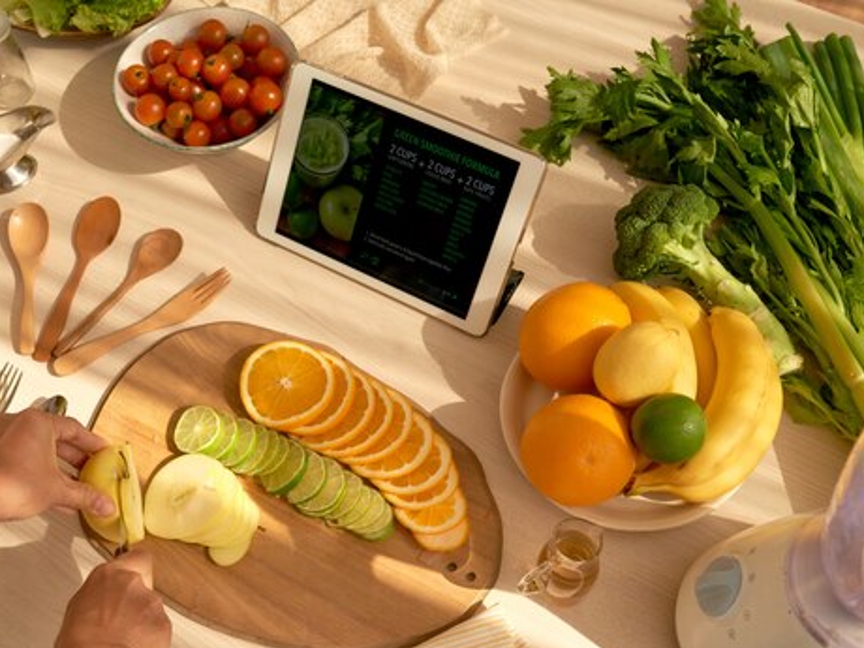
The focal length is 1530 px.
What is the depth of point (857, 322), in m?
1.373
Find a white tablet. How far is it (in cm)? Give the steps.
Location: (397, 196)
Endpoints: (280, 128), (509, 263)
Size in pixels = sqrt((509 - 280)**2 + (263 - 128)**2) = 266 px
Physical size ~ 24.3 cm
Distance = focal length * physical size / size in pixels = 1530 * 24.3 / 266 = 139.8 cm
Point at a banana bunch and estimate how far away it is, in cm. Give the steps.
Location: (727, 416)
Endpoints: (695, 502), (757, 329)
Size in pixels = sqrt((757 - 695)**2 + (502 - 329)**2) = 184 px
Physical size ~ 15.4 cm
Distance = focal length * physical size / size in pixels = 1530 * 15.4 / 184 = 128.1 cm
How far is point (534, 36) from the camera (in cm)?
163.6
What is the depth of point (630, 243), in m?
1.400
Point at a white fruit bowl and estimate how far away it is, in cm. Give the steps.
Location: (611, 509)
Endpoints: (500, 395), (669, 528)
Size in pixels = sqrt((669 - 500)**2 + (528 - 395)**2) = 215 px
Physical size ~ 18.6 cm
Distance = focal length * physical size / size in pixels = 1530 * 18.6 / 215 = 132.4 cm
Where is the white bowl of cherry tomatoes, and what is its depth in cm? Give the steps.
Location: (203, 79)
Endpoints: (117, 100), (295, 55)
Size in pixels = sqrt((295 - 117)**2 + (100 - 55)**2) = 184 px
Physical size ~ 18.4 cm
Distance = focal length * physical size / size in pixels = 1530 * 18.4 / 184 = 153.0 cm
